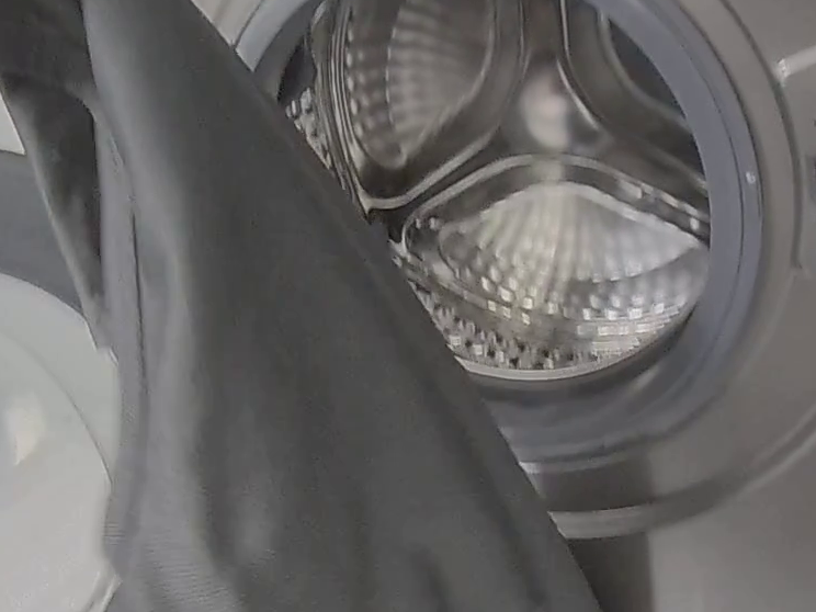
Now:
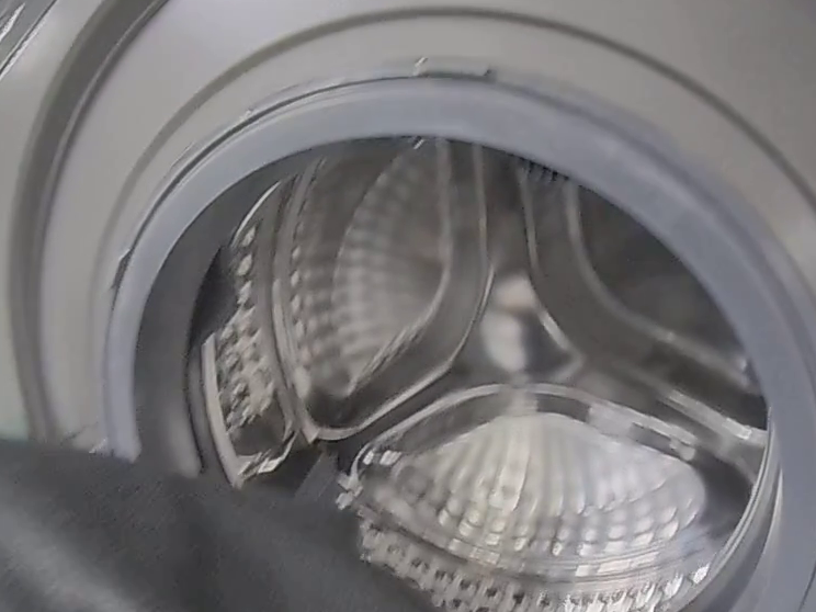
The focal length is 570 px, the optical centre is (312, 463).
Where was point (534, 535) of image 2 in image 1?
[566, 299]
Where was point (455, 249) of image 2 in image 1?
[497, 37]
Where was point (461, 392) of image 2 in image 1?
[499, 162]
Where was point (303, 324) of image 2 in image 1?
[357, 101]
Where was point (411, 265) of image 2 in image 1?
[460, 48]
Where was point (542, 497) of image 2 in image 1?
[574, 264]
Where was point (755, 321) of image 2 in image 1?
[685, 89]
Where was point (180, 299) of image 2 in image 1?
[271, 74]
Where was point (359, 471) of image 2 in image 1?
[408, 237]
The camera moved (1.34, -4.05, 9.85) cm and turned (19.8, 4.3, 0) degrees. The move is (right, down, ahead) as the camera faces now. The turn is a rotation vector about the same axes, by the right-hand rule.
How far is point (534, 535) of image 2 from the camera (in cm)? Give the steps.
Match in image 1: (566, 299)
Lens distortion: too large to triangulate
Estimated depth ~ 50.8 cm
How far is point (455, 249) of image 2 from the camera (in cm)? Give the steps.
Match in image 1: (497, 37)
Lens distortion: too large to triangulate
Estimated depth ~ 43.7 cm
